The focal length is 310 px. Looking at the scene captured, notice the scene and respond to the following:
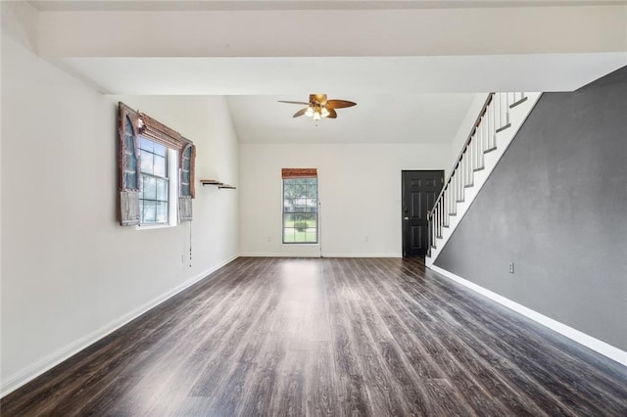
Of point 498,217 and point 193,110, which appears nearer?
point 498,217

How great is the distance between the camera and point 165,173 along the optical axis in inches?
160

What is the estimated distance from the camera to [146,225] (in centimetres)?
351

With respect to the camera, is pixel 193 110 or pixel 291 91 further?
pixel 193 110

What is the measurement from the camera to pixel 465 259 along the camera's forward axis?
4.57 meters

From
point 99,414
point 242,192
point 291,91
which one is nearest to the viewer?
point 99,414

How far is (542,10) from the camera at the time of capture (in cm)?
210

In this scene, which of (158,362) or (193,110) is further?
(193,110)

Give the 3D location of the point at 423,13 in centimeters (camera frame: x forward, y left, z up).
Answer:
(214, -75, 134)

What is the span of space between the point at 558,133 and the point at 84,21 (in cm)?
393

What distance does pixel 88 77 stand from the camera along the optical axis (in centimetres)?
245

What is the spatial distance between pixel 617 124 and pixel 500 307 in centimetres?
212

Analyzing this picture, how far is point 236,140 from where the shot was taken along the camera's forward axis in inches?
293

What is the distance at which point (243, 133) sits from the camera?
734cm

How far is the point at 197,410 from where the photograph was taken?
5.54 feet

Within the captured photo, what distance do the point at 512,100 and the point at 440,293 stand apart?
8.31ft

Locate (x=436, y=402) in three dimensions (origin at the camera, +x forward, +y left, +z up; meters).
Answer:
(1.77, -0.70, -1.10)

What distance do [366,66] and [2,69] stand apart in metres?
2.27

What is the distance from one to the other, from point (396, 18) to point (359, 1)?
0.93 feet

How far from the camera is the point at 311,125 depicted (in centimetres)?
709

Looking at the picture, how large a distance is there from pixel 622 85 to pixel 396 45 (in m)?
1.72

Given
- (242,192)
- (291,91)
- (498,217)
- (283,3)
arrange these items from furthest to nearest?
(242,192) → (498,217) → (291,91) → (283,3)

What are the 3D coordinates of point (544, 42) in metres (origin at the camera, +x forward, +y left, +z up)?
(2.08, -1.53, 1.10)
